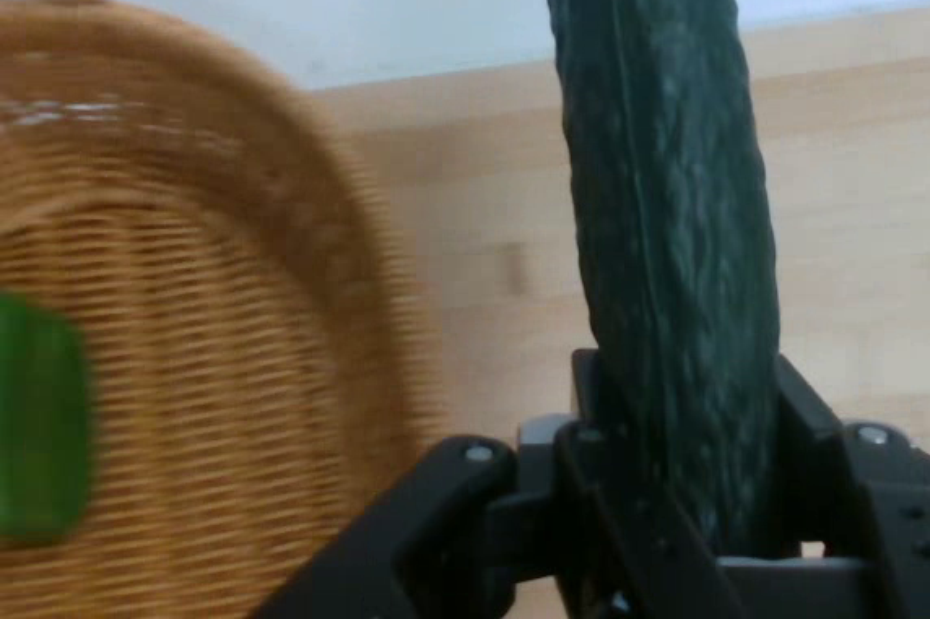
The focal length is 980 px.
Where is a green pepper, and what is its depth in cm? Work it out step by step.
Pixel: (36, 441)
Opposite edges: (47, 309), (47, 543)
Span in the image = 543 − 309 = 234 px
Physical span ≈ 7.4 cm
Distance from the camera = focal length × physical span / span in the image = 980 × 7.4 / 234 = 31.0 cm
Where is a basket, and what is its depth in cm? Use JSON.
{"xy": [195, 327], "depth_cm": 35.0}
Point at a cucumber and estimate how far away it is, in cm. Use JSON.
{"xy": [659, 181], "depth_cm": 14.4}
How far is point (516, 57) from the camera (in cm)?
38.5
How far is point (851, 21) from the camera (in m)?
0.37
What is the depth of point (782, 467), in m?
0.15
